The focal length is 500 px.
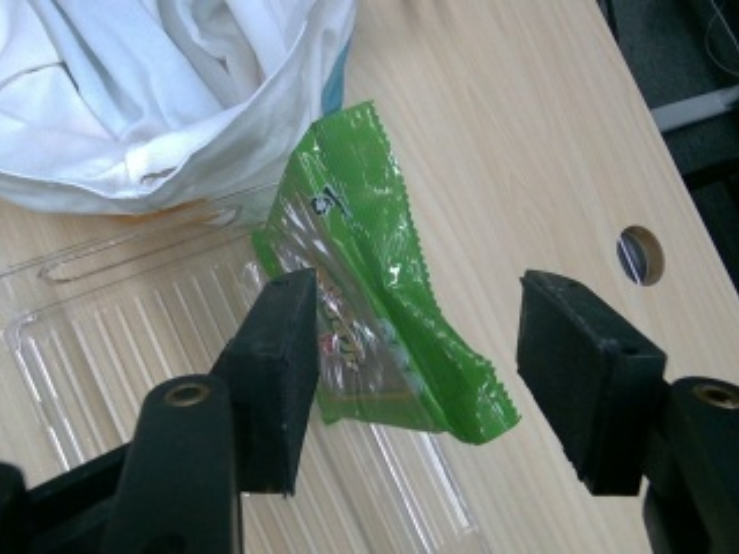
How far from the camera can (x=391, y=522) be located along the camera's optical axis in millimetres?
290

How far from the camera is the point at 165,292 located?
27.4 centimetres

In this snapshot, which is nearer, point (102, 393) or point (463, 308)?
point (102, 393)

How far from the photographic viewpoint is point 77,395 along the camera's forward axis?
251 millimetres

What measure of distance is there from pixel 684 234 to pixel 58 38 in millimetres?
462

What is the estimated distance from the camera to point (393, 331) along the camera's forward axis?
162 mm

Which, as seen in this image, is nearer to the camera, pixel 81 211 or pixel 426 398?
pixel 426 398

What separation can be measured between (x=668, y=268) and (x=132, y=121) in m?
0.400

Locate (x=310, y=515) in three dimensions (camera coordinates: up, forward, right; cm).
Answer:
(-13.2, 27.6, -3.2)

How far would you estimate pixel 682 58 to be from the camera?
1420 millimetres

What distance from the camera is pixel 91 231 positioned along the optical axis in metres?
0.268

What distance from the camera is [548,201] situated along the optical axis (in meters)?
0.374

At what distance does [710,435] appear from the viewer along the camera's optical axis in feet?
0.196

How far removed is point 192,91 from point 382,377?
20.2 centimetres

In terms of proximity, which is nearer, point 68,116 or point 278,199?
point 278,199

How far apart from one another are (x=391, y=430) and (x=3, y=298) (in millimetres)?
217

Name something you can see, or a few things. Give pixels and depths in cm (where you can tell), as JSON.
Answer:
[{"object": "green snack packet", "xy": [384, 278], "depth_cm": 16.1}, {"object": "white cloth bag", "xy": [118, 93], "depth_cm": 26.7}, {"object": "clear plastic tray", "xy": [95, 347]}, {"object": "desk", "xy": [532, 139], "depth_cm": 38.1}]

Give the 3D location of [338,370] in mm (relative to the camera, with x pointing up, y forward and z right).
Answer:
(-42, 225, -14)
